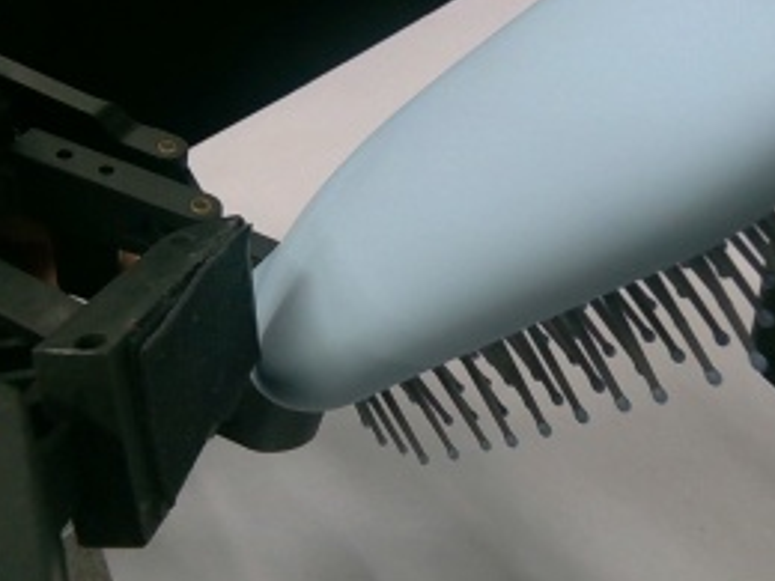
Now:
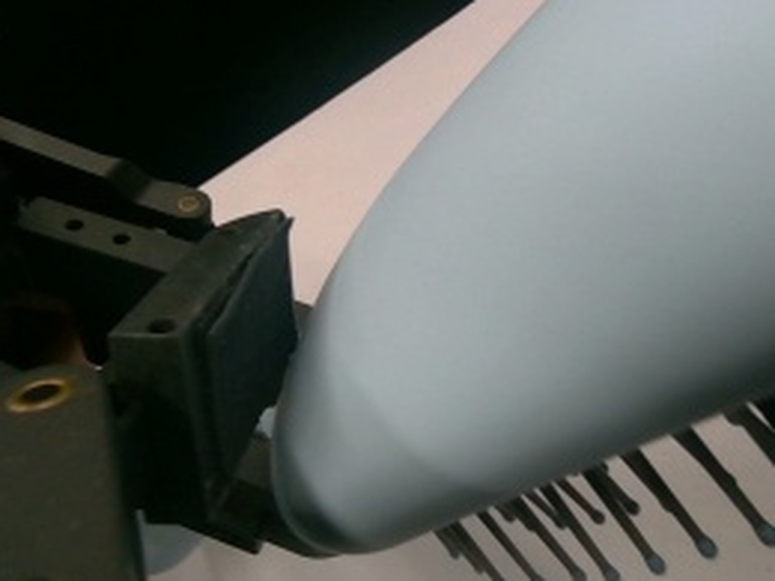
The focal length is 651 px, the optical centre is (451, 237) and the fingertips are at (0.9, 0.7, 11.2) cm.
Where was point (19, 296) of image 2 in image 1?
[9, 226]
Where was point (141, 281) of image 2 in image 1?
[120, 213]
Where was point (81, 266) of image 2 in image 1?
[66, 193]
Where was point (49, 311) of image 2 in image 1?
[37, 243]
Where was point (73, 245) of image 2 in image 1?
[62, 171]
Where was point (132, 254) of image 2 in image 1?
[115, 184]
